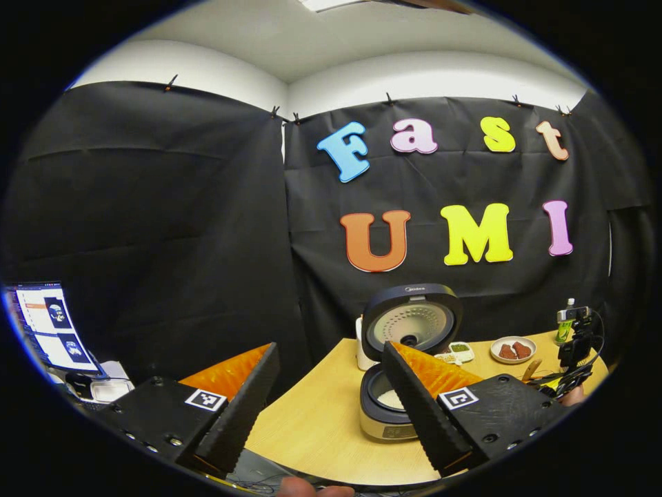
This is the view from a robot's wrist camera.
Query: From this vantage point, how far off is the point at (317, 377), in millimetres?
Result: It's roughly 604 millimetres from the lens.
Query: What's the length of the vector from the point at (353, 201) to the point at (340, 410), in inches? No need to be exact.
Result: Best guess: 37 inches.
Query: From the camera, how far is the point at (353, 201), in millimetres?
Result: Its depth is about 1025 millimetres.
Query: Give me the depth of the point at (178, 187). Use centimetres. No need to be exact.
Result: About 62 centimetres from the camera.
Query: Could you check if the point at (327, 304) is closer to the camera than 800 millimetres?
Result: No
